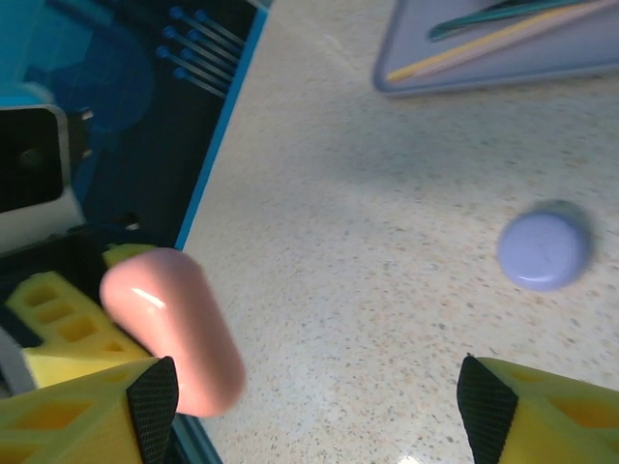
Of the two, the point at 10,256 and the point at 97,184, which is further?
the point at 97,184

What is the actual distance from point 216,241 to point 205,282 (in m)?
0.484

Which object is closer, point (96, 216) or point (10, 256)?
point (10, 256)

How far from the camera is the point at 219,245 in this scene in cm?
58.2

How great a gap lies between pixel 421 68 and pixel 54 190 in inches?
12.33

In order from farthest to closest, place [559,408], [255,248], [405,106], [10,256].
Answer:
[255,248]
[405,106]
[10,256]
[559,408]

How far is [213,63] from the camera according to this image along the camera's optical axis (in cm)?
72.2

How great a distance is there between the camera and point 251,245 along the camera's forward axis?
509 mm

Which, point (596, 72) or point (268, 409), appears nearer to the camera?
point (596, 72)

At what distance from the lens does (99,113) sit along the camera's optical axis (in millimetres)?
633

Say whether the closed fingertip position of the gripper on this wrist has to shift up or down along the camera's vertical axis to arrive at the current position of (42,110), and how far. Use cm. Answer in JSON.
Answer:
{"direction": "up", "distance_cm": 8.0}

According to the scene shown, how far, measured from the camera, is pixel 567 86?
253 millimetres

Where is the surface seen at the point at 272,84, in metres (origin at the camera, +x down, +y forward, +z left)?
(-0.237, 0.591, 0.060)

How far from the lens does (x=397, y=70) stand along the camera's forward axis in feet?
1.207

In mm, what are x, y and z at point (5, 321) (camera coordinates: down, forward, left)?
(27, 119, 97)

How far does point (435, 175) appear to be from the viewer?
31.6 centimetres

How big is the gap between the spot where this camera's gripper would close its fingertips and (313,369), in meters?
0.285

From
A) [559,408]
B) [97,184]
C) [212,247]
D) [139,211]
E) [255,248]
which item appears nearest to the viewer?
[559,408]

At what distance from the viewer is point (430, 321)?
0.932 feet

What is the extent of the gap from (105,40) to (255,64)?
9.68 inches

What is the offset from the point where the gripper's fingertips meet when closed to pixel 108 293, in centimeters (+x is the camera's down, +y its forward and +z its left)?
(-1.6, 2.9, 6.7)

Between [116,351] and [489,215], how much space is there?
0.249 meters

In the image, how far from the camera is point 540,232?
22.4 centimetres

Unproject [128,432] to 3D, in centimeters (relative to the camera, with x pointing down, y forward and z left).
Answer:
(3.8, 7.2, 3.5)

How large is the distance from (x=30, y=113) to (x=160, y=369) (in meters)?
0.111

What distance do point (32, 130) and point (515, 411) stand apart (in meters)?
0.171

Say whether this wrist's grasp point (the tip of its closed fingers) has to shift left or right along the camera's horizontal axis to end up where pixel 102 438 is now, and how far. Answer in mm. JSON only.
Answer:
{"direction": "left", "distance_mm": 37}
